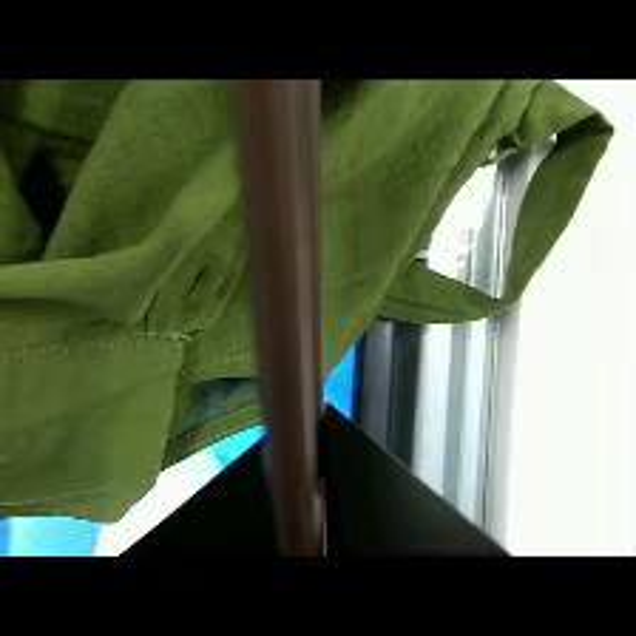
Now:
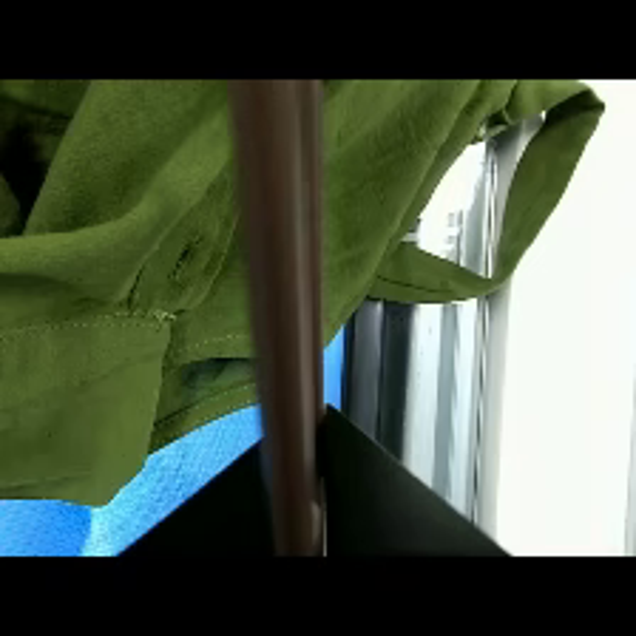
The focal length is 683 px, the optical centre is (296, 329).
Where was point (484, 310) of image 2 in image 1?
[494, 330]
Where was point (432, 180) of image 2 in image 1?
[444, 201]
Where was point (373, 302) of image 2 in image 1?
[383, 323]
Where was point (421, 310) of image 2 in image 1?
[431, 330]
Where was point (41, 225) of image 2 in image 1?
[60, 249]
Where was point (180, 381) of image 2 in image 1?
[192, 400]
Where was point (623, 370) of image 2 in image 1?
[633, 390]
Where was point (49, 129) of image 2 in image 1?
[70, 154]
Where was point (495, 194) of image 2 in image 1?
[506, 214]
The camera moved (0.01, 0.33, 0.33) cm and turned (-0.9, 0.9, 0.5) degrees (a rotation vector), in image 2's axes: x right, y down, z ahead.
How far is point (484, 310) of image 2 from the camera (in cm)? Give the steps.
In image 1: (494, 330)
Lens distortion: small
Corrected for the turn = (494, 330) rotated by (0.9, -0.9, -0.5) degrees = (482, 318)
Parallax in y = 318 - 310 = 8 px, too small to triangulate
Depth by eye ≈ 30.6 cm
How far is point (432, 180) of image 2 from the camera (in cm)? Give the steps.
In image 1: (444, 201)
Lens distortion: small
Corrected for the turn = (444, 201) rotated by (0.9, -0.9, -0.5) degrees = (432, 189)
Parallax in y = 189 - 180 = 9 px, too small to triangulate
Depth by eye ≈ 27.1 cm
